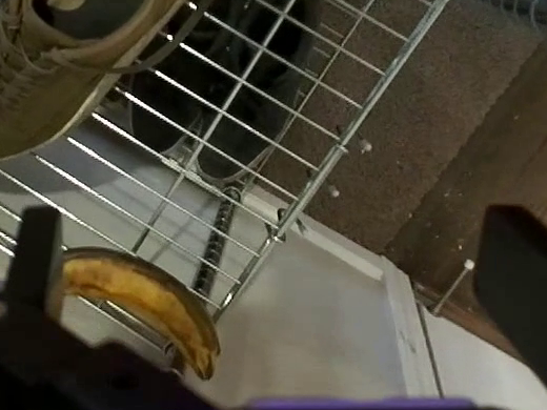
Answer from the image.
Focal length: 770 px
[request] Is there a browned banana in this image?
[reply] Yes
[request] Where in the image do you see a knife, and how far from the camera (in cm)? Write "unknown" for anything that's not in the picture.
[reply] unknown
